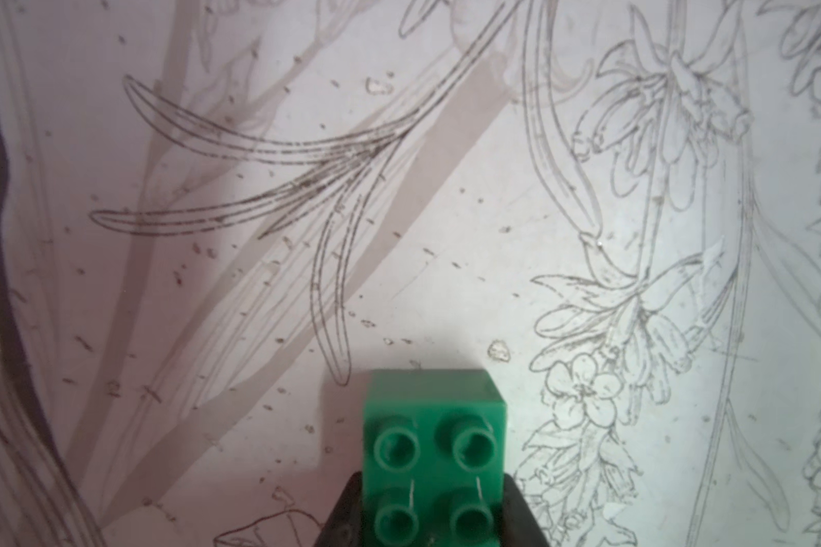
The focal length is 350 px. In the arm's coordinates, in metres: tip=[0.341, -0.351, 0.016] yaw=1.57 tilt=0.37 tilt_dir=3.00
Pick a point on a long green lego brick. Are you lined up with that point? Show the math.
Long green lego brick: pixel (434, 466)
Going straight down, the gripper lands at: (433, 494)
Error right in the picture ≈ 0.000 m
Error up in the picture ≈ 0.017 m
Picture right, in the arm's axes = (cos(yaw), sin(yaw)) = (cos(1.57), sin(1.57)) = (0.001, 1.000)
Picture up, in the arm's axes = (-sin(yaw), cos(yaw)) = (-1.000, 0.001)
Move = error right × picture right + error up × picture up = 0.000 × (0.001, 1.000) + 0.017 × (-1.000, 0.001) = (-0.017, 0.000) m
Goal = tip + move = (0.341, -0.351) + (-0.017, 0.000) = (0.324, -0.351) m
Distance to move = √((-0.017)² + 0.000²) = 0.017 m
Lined up (within 0.02 m)? 0.017 < 0.02, so yes
